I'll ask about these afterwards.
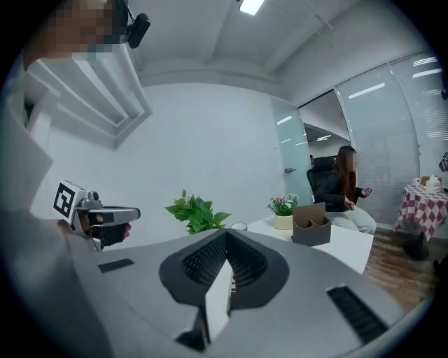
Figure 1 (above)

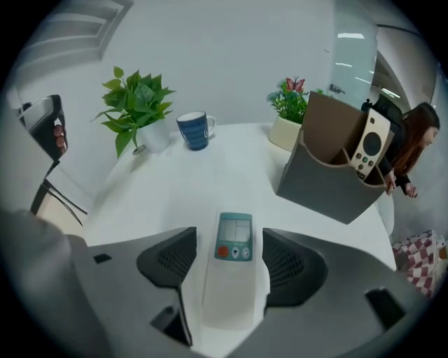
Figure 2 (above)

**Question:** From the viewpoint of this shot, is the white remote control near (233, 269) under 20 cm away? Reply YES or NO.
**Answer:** YES

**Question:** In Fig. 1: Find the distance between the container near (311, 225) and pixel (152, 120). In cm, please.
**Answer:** 173

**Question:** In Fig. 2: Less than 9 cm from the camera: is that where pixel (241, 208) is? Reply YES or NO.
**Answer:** NO

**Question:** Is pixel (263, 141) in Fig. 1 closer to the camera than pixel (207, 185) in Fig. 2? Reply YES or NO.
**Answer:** NO

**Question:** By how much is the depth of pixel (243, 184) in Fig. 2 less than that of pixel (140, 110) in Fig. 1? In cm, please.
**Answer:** 81

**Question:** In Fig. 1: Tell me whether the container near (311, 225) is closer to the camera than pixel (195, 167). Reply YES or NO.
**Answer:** YES

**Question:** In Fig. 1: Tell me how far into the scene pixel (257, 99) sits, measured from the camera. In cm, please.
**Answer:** 153

